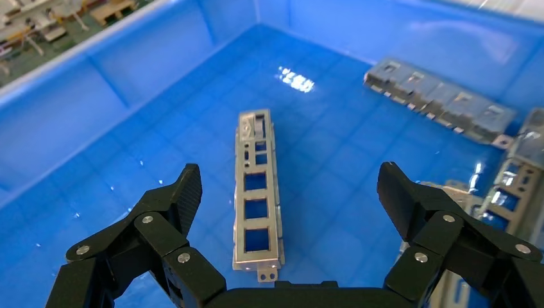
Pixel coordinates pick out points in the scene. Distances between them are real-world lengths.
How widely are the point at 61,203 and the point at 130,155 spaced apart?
0.08m

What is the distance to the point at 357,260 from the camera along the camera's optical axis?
7.89 inches

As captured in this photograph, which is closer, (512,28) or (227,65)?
(512,28)

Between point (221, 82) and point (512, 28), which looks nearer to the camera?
point (512, 28)

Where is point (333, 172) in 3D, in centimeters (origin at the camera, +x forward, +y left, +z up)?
(24.4, -5.3, -1.4)

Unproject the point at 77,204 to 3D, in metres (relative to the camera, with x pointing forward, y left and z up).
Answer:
(0.265, 0.187, -0.045)

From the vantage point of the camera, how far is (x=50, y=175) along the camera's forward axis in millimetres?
292

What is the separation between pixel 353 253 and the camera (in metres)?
0.20

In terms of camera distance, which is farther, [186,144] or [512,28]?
[186,144]

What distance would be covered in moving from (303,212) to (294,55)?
0.20m

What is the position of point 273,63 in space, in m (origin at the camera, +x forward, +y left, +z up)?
(0.336, -0.001, 0.113)

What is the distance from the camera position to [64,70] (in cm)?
25.5

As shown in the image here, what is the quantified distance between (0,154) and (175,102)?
0.546 feet

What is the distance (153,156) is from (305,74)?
187mm

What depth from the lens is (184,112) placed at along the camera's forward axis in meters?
0.31

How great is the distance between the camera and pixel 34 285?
22.8 centimetres

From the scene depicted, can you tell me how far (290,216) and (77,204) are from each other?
205mm

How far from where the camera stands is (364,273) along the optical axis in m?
0.20

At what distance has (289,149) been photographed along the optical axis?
26.5 centimetres

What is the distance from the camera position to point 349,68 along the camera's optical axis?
0.31 m

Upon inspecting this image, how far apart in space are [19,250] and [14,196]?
0.07m
